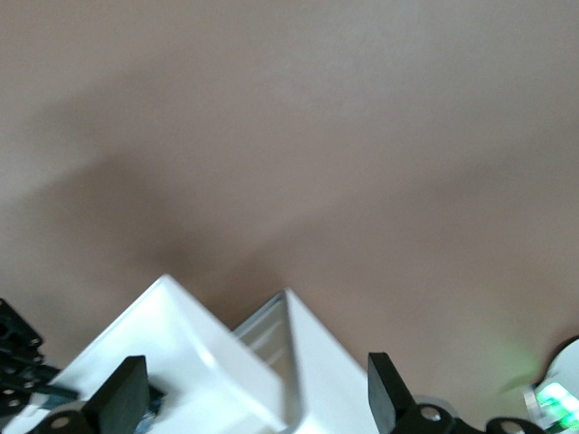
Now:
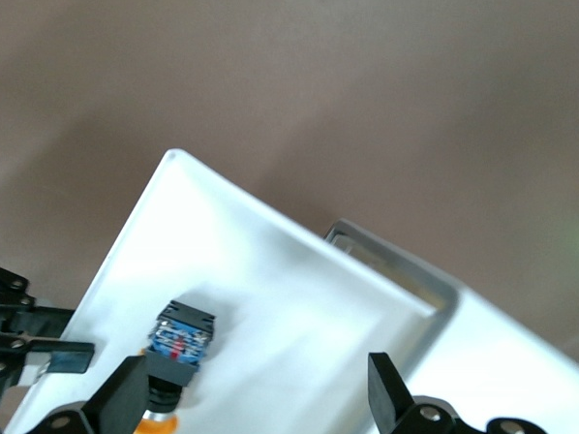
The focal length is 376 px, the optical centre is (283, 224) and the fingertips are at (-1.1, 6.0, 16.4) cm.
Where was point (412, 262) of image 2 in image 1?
[303, 367]
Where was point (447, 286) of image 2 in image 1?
[302, 407]
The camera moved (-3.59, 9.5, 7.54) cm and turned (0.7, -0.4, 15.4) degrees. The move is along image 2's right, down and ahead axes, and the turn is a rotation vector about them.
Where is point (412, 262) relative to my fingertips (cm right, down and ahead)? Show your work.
Same point in image 1: (303, 367)
Lens distortion: small
With the camera's turn undone = (303, 367) rotated by (-0.7, 0.4, -15.4) degrees = (344, 361)
Shift in y = 361 - 262 = 99 px
Pixels from centre = 361 - 224 = 137 px
Depth = (focal length * move down - pixels from centre * move ahead) / shift = (376 * 9.5 - 137 * 7.54) / 99 = (3572 - 1032.98) / 99 = 2539.02 / 99 = 25.6 cm
Right of the camera = (x - centre x) * depth / focal length = (412 - 283) * 25.6 / 376 = 8.8 cm
Down from the camera = (y - centre y) * depth / focal length = (262 - 224) * 25.6 / 376 = 2.6 cm
From the fingertips = (right, down, depth) - fingertips = (8.8, 2.6, 25.6) - (-1.1, 6.0, 16.4) = (9.9, -3.4, 9.2) cm
Is that point where the fingertips would close? no
